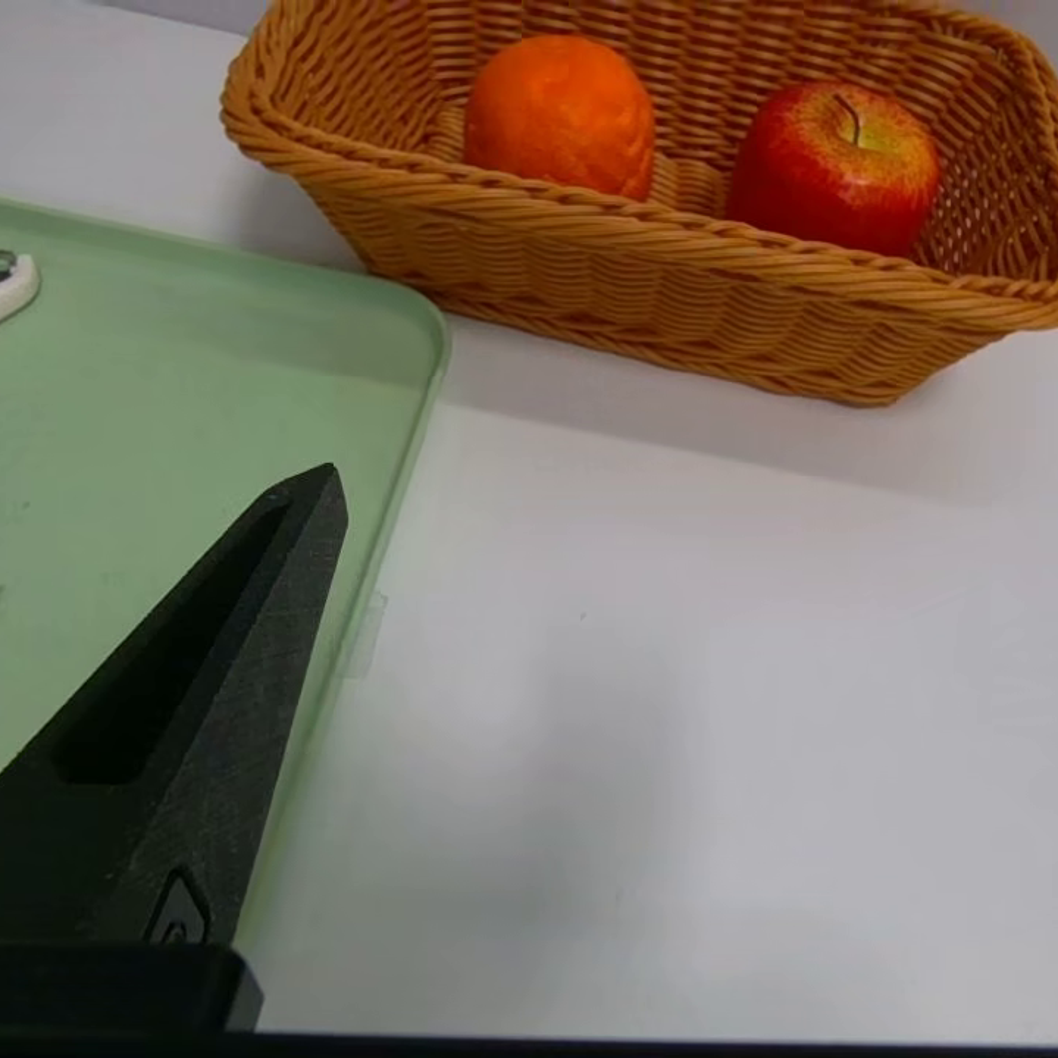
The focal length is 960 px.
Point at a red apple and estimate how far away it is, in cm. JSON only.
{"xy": [833, 166], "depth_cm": 33.9}
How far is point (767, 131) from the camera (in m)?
0.349
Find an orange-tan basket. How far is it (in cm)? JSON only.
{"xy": [678, 288], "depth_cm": 32.6}
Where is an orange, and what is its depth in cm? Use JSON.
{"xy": [560, 108], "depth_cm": 33.4}
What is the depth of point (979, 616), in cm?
33.6
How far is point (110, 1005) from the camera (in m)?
0.055
